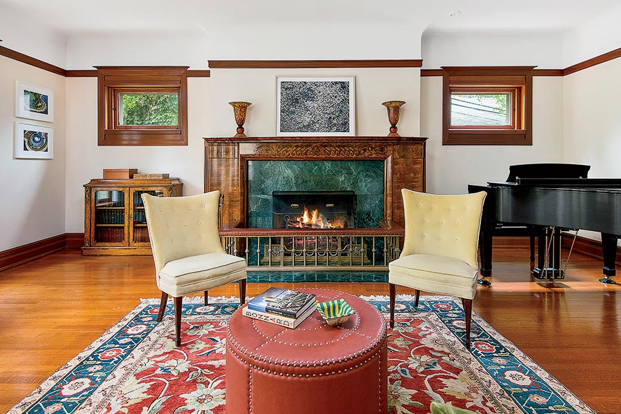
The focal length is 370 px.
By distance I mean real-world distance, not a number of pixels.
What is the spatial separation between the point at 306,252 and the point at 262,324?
2539 millimetres

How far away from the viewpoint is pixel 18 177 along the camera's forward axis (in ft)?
15.1

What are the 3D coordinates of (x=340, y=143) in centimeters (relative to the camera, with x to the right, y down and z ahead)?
(39, -82, 481)

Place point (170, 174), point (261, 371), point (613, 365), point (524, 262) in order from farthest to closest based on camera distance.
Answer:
point (170, 174), point (524, 262), point (613, 365), point (261, 371)

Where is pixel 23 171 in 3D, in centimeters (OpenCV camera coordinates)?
(-360, -45, 467)

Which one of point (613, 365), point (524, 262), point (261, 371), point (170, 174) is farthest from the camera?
point (170, 174)

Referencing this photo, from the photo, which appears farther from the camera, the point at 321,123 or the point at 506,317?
the point at 321,123

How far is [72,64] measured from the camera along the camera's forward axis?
17.5 ft

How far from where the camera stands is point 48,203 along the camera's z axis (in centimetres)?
512

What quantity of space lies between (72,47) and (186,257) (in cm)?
440

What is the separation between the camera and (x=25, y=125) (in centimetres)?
466

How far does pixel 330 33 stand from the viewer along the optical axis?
4.90 metres

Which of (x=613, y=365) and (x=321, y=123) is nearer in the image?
(x=613, y=365)

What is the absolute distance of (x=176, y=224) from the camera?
2.89 meters

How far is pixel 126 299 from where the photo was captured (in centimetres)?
334

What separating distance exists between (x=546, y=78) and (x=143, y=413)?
6.17 meters

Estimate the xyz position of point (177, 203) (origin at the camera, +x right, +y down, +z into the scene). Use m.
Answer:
(-1.06, -0.02, 2.97)

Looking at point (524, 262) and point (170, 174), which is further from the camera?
point (170, 174)

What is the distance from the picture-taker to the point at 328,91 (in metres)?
4.97

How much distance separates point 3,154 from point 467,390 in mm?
5281

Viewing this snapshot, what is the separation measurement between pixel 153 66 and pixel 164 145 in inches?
43.9

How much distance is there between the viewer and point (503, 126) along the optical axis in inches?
215

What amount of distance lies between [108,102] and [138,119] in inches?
18.1
